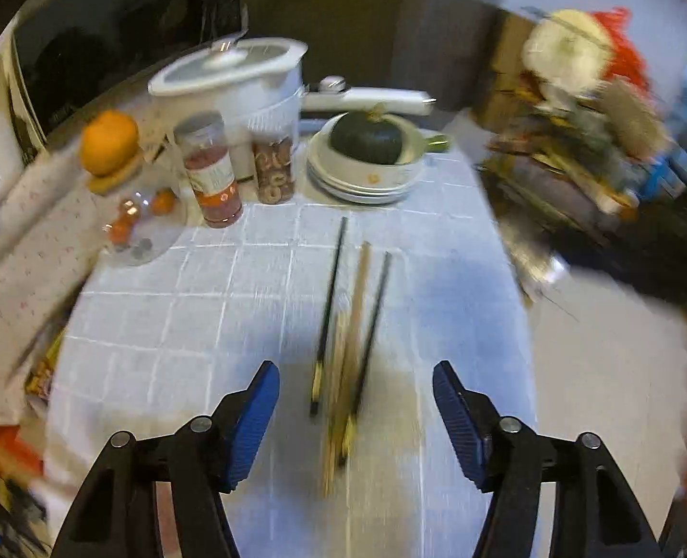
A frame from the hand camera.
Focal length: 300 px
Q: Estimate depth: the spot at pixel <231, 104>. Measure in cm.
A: 29.2 centimeters
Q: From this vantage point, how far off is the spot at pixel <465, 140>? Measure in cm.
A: 102.4 centimeters
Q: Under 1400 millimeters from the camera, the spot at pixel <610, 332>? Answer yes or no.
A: yes
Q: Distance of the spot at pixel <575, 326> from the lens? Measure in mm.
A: 617 millimeters
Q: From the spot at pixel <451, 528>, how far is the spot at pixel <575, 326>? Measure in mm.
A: 689 millimeters
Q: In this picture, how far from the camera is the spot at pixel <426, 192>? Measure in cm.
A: 42.8 centimeters
